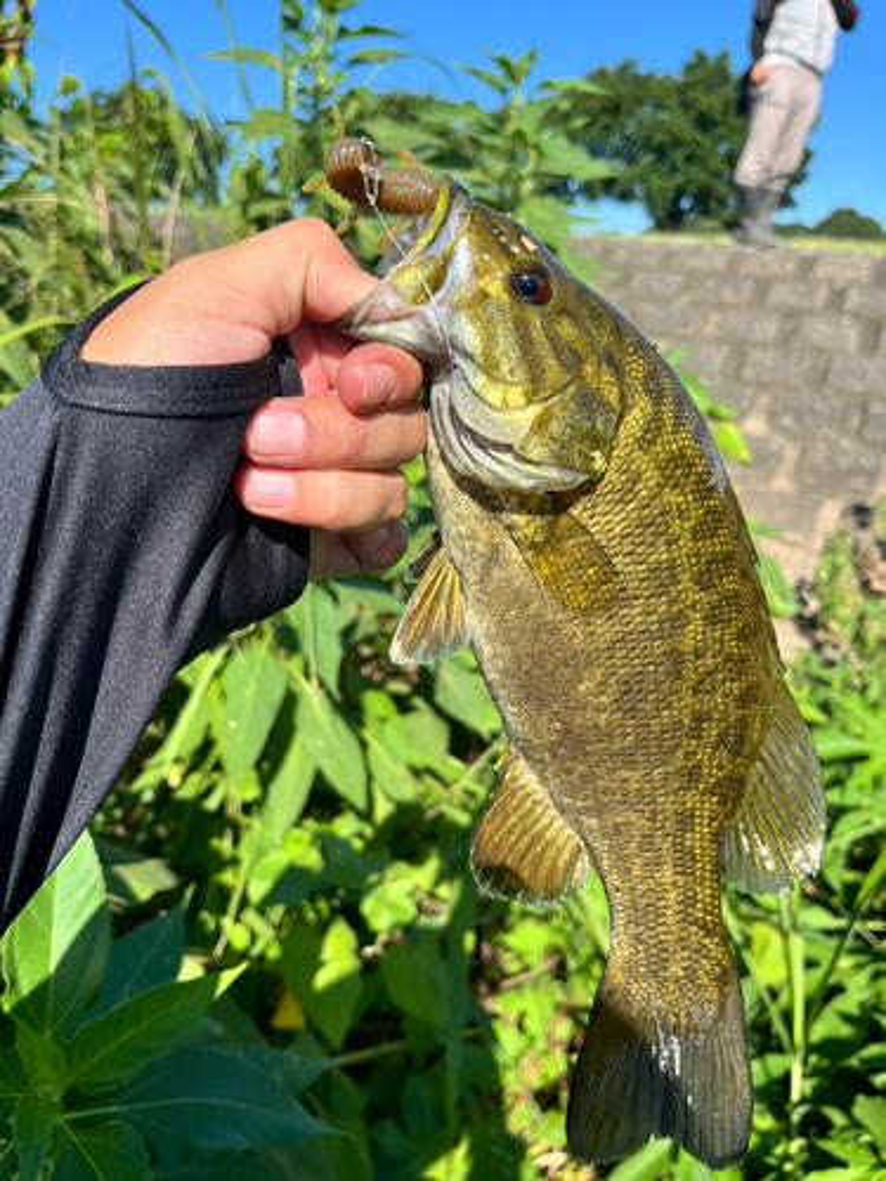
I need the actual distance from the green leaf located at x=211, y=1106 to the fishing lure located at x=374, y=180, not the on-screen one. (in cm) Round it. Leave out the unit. 33
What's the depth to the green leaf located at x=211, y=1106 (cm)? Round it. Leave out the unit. 39
